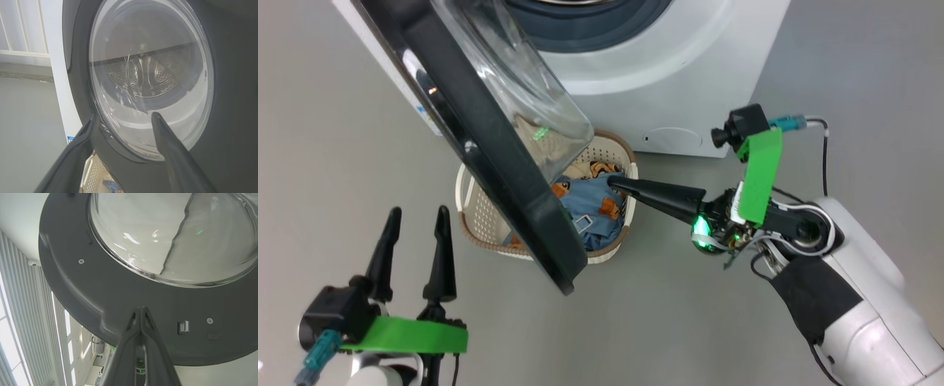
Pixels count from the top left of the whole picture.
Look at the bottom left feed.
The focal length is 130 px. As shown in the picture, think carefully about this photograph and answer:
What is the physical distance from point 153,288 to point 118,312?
3.8 cm

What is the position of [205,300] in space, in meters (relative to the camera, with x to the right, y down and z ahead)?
(0.069, 0.010, 0.116)

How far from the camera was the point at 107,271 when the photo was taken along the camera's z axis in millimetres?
133

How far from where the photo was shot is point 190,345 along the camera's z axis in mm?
96

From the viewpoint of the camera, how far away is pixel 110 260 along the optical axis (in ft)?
0.449

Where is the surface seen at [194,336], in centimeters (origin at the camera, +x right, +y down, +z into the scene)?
(4.9, 3.6, 9.9)

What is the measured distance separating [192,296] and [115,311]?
0.229 ft

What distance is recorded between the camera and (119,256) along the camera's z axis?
138 millimetres

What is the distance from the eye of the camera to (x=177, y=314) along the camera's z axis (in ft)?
0.352

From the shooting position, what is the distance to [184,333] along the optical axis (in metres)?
0.100

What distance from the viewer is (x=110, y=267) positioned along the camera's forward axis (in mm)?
134

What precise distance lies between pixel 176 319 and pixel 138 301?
0.034 meters

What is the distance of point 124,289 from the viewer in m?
0.122

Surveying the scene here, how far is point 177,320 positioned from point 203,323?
0.021m
